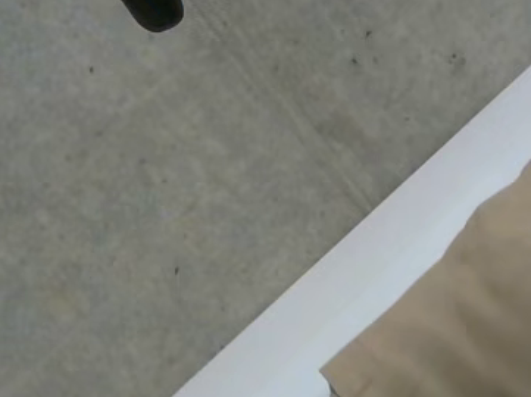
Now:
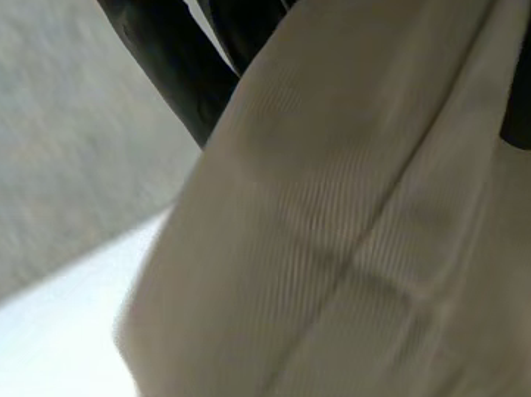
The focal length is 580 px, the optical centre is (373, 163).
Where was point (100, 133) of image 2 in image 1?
[182, 261]
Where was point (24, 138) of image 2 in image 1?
[119, 281]
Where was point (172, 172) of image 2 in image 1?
[250, 283]
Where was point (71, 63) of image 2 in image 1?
[147, 207]
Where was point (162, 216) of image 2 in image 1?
[249, 326]
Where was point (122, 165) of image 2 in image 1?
[205, 286]
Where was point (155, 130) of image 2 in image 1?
[227, 248]
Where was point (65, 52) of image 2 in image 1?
[141, 198]
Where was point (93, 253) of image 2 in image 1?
[195, 374]
